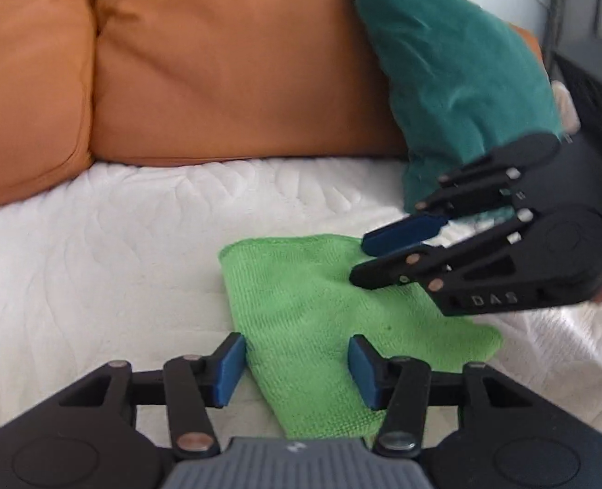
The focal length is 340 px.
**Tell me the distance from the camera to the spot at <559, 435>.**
The camera is separated from the spot at <559, 435> by 4.9 centimetres.

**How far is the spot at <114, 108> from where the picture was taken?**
The camera is separated from the spot at <114, 108> by 31.0 centimetres.

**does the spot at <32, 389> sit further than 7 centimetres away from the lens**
yes

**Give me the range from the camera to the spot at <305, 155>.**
Judging by eye, the spot at <305, 155> is 38.7 centimetres from the camera.

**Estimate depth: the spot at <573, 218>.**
Relative to the camera, the spot at <573, 218> sits at a depth of 11.1 centimetres.

